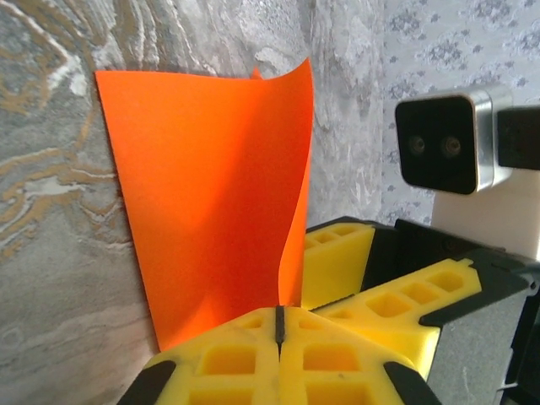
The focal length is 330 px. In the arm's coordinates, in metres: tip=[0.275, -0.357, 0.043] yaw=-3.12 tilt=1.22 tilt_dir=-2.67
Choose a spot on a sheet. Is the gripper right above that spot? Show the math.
Sheet: pixel (211, 193)
Spot straight below the gripper: (213, 316)
Error right in the picture ≈ 0.001 m
Error up in the picture ≈ 0.037 m
Picture right, in the arm's axes = (cos(yaw), sin(yaw)) = (cos(-3.12), sin(-3.12)) = (-1.000, -0.022)
Picture up, in the arm's axes = (-sin(yaw), cos(yaw)) = (0.022, -1.000)
Move = error right × picture right + error up × picture up = 0.001 × (-1.000, -0.022) + 0.037 × (0.022, -1.000) = (0.000, -0.037) m
New position = tip + move = (0.275, -0.357) + (0.000, -0.037) = (0.275, -0.394) m
Length of the move = √(0.000² + (-0.037)²) = 0.037 m
Lined up (within 0.02 m)? 0.037 ≥ 0.02, so no
